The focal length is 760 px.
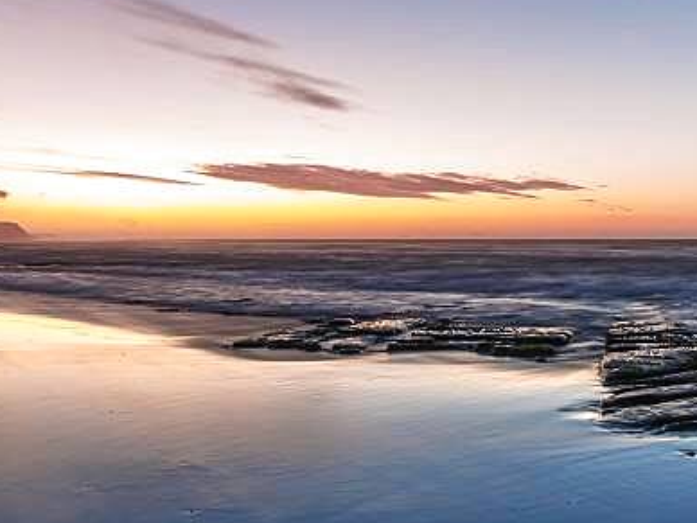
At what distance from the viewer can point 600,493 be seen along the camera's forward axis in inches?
400

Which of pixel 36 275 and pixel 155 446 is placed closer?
pixel 155 446

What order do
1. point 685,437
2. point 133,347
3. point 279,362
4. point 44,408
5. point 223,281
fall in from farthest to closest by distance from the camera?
point 223,281
point 133,347
point 279,362
point 44,408
point 685,437

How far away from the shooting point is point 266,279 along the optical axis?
227 ft

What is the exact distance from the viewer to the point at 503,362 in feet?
70.4

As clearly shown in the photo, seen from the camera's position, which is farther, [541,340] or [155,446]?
[541,340]

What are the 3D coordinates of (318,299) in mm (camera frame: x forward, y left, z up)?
(47617, 1261, -2260)

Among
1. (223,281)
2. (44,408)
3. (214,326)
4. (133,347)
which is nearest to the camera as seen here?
(44,408)

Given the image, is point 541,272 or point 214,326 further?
point 541,272

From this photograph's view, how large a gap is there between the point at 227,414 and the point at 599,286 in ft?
145

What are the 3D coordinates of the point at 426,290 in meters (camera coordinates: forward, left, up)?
(55.12, -6.08, -2.12)

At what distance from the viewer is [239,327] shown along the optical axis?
3257 centimetres

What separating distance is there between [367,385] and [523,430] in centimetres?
531

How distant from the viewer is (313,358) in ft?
75.2

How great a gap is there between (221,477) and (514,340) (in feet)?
47.1

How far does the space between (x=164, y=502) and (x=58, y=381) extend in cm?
1015

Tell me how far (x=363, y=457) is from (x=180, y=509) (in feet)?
9.82

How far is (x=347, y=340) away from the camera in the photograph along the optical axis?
2600cm

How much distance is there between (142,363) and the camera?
75.0 feet

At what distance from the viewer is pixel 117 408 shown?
55.3ft

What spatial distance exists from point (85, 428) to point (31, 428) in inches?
35.7

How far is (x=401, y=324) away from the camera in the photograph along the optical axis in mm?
30700

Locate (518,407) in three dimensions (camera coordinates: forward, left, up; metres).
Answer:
(15.67, -3.64, -3.05)
